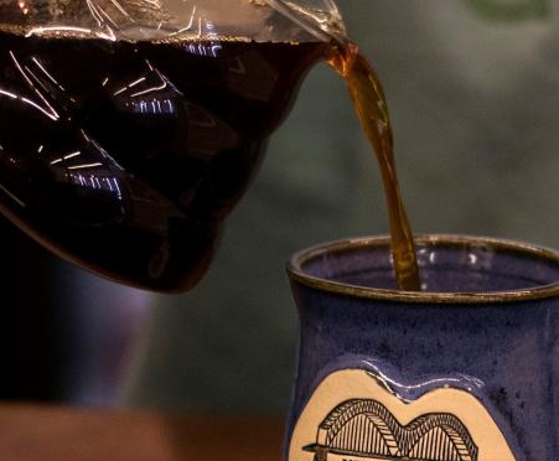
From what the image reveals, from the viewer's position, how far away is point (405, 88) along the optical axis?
1.11m

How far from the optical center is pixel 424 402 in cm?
59

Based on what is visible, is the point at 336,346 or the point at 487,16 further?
the point at 487,16

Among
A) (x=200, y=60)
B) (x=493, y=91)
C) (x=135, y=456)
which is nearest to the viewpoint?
(x=200, y=60)

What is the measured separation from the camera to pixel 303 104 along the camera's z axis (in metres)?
1.13

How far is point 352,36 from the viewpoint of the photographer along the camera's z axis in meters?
1.12

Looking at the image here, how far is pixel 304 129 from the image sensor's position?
113 centimetres

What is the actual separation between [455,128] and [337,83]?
0.29 feet

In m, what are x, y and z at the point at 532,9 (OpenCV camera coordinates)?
(0.17, -0.15, 1.08)

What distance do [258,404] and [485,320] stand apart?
596mm

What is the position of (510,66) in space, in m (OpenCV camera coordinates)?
(0.16, -0.11, 1.08)

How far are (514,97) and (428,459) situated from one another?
21.3 inches

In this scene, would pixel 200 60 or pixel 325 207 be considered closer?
pixel 200 60

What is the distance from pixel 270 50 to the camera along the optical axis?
1.96 ft

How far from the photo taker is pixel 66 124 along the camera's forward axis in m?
0.59

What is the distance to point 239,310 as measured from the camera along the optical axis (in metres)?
1.17

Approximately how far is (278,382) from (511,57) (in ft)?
0.97

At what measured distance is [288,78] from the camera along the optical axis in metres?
0.61

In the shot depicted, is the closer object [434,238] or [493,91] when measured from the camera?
[434,238]

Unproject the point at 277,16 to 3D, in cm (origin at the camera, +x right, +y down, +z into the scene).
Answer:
(0, -8, 59)

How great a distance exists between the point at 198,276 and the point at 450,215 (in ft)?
1.66

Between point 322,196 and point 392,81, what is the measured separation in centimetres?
10

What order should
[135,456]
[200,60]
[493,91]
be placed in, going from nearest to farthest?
[200,60]
[135,456]
[493,91]
